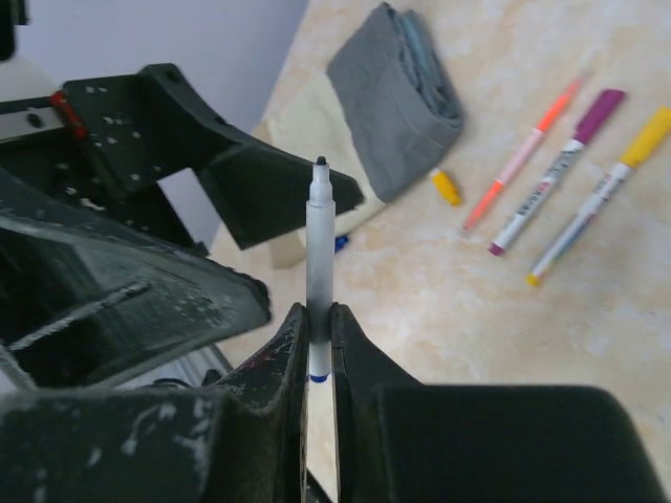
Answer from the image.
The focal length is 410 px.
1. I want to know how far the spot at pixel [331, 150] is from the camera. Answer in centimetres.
46.0
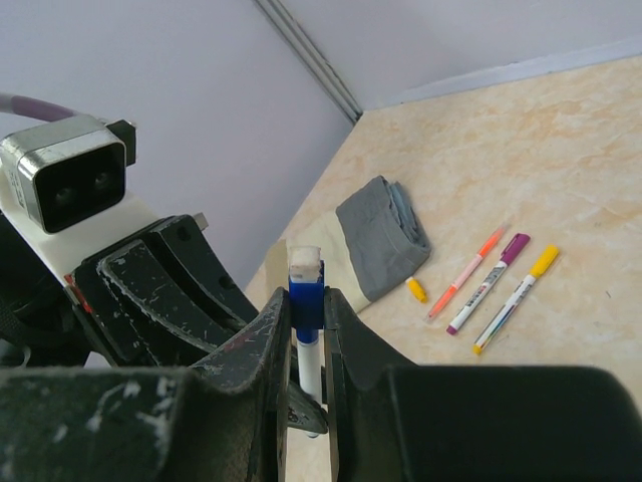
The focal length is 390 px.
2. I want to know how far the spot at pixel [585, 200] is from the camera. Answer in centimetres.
42.5
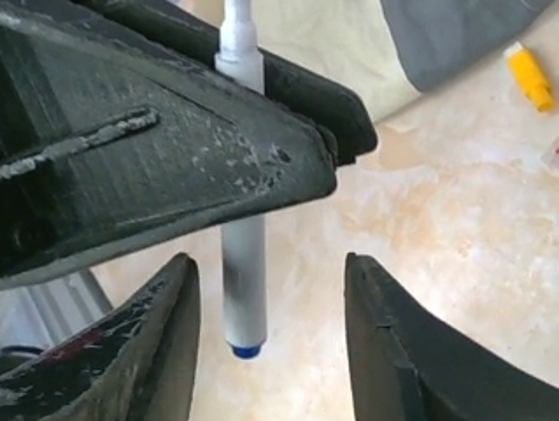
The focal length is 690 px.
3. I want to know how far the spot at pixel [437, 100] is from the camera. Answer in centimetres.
39.9
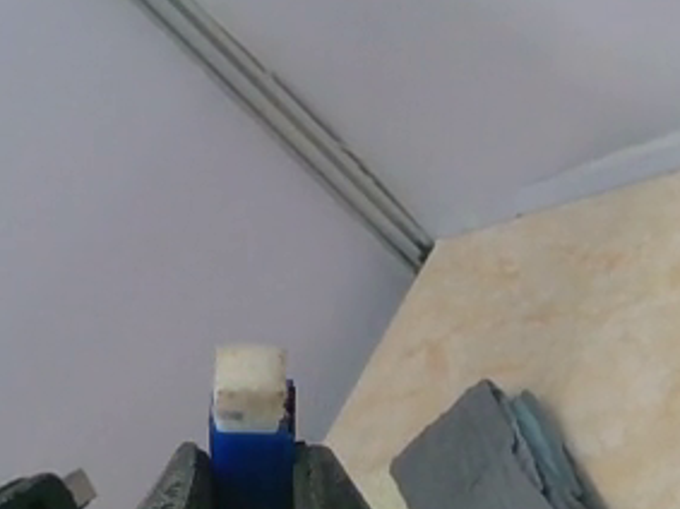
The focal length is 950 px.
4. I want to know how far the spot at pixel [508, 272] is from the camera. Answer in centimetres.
83.5
